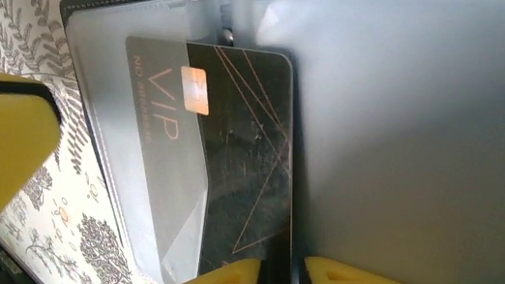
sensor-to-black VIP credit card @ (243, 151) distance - 0.094 meters
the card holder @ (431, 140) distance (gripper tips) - 0.050 meters
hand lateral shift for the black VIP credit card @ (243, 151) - 0.010 meters left
